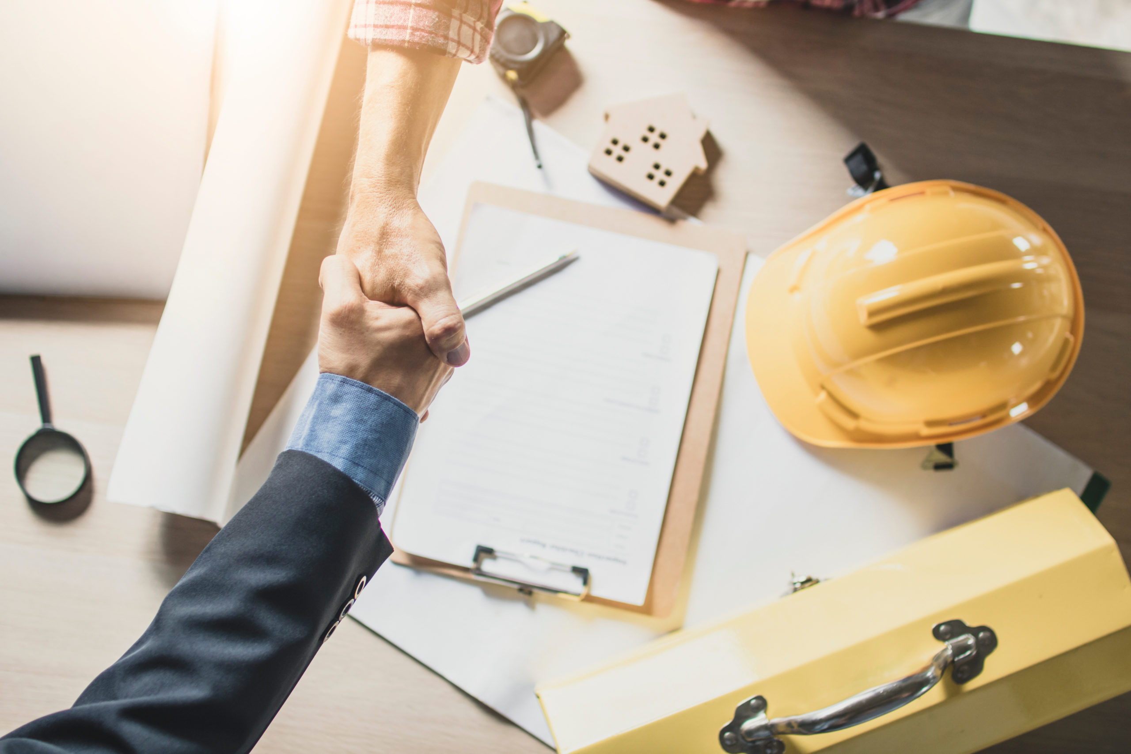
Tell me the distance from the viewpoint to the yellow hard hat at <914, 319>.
46.7 cm

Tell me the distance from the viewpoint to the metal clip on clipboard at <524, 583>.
53.7 cm

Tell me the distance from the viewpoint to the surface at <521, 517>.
55.1 cm

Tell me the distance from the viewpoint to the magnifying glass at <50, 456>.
56.5 cm

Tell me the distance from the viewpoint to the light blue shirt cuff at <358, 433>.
43.1 cm

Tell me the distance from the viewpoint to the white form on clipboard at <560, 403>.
56.0 cm

